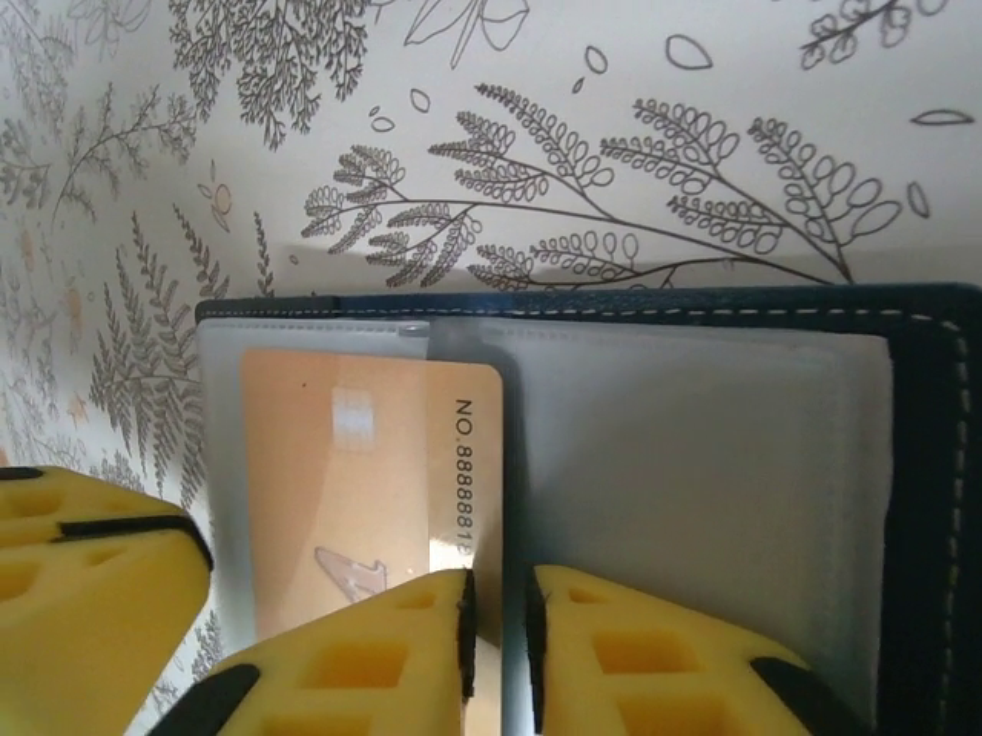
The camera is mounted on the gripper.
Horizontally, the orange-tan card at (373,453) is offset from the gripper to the left.
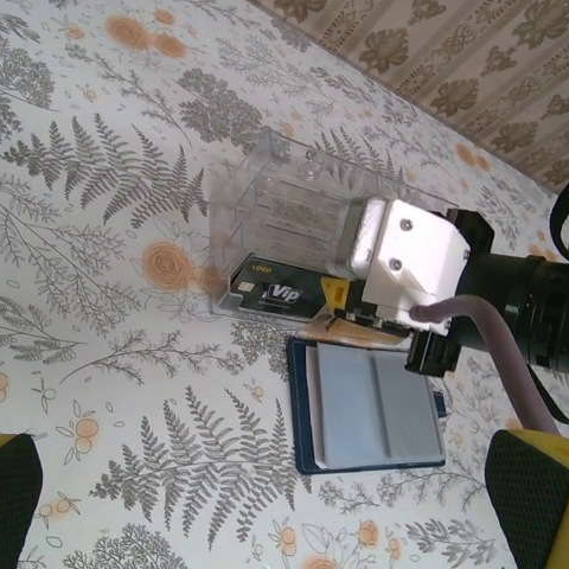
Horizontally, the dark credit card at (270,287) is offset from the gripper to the right.
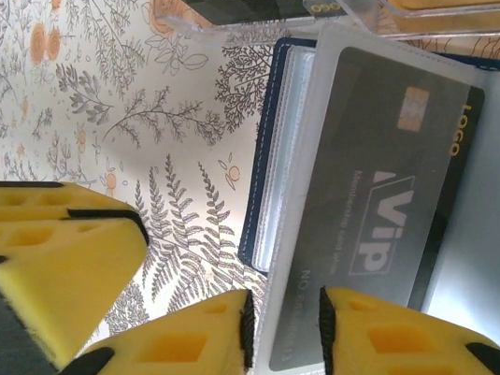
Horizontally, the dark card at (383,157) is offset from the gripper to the right.
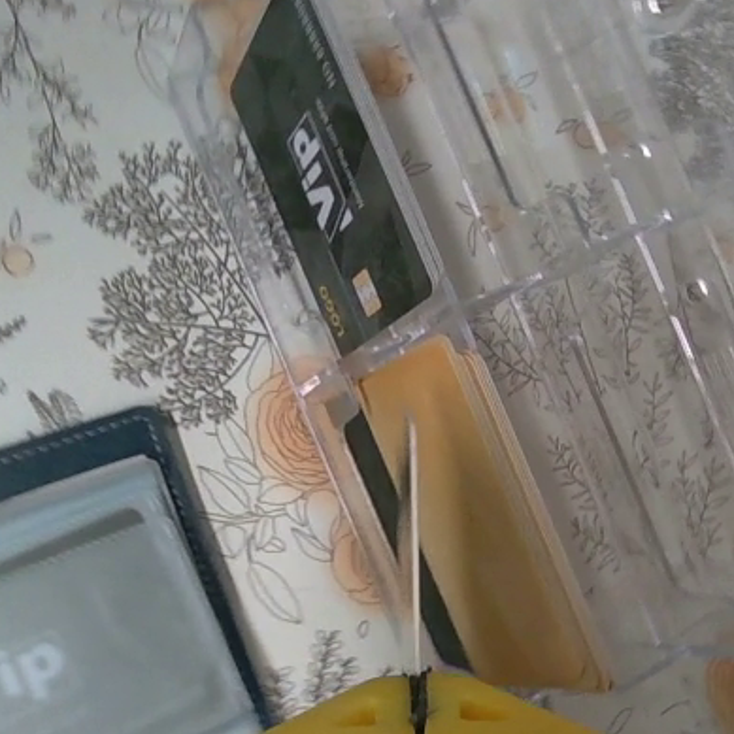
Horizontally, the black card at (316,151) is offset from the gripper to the left.
